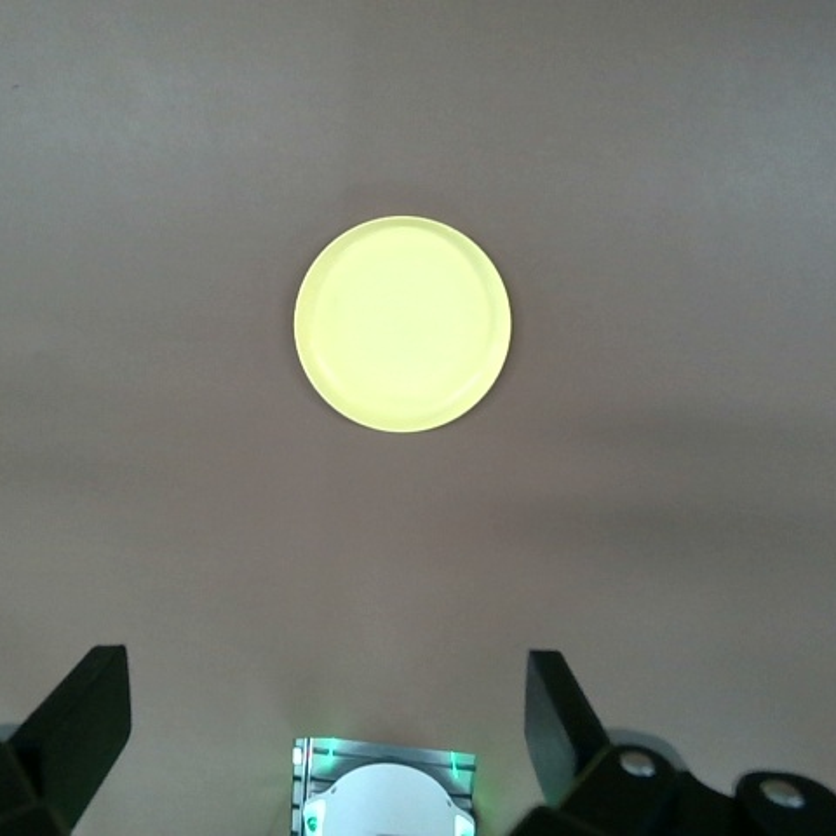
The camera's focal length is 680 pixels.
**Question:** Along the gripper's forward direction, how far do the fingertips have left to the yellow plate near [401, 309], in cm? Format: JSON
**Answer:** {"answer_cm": 43.4}

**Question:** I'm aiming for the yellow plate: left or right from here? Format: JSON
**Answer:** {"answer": "right"}

